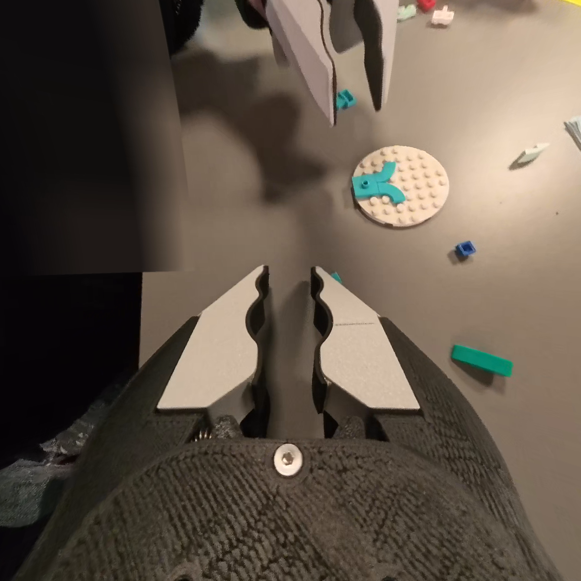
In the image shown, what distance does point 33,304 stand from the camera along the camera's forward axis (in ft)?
0.58

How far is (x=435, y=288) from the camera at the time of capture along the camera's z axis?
0.491ft

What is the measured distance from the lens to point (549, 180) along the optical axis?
6.37 inches

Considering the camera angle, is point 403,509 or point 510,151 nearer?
point 403,509

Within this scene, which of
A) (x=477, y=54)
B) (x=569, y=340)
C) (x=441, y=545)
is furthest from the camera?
(x=477, y=54)

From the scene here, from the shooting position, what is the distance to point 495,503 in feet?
0.15

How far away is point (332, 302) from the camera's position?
0.10m

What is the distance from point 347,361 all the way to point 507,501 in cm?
4.2

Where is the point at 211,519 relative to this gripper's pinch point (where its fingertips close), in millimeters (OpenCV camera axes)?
(-13, 53, -111)

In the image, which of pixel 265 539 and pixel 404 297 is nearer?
pixel 265 539

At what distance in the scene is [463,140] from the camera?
0.582 feet

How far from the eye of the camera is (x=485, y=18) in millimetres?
209

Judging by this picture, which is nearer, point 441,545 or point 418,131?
point 441,545

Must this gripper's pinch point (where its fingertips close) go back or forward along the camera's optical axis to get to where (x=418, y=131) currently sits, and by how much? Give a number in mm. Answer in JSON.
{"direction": "forward", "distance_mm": 31}

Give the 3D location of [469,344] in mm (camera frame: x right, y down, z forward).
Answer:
(102, 31, 139)

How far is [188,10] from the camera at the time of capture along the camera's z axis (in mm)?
215

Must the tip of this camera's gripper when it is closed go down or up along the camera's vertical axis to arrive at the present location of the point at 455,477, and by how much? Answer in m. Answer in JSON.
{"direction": "down", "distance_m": 0.052}

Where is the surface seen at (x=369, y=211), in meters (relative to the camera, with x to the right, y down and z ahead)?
(0.054, -0.054, 0.166)

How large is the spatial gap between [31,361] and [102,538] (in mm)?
220

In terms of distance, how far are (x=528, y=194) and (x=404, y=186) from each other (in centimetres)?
7.9

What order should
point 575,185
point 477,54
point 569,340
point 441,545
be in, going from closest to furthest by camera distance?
point 441,545 < point 569,340 < point 575,185 < point 477,54

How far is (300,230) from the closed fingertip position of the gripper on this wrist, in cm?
3.4

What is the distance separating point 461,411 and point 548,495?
0.381ft

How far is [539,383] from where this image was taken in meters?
0.13

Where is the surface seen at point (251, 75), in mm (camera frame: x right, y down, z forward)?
(-35, -193, 219)

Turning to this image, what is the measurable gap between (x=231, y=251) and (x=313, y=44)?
12.3cm

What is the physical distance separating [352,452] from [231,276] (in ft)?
0.44
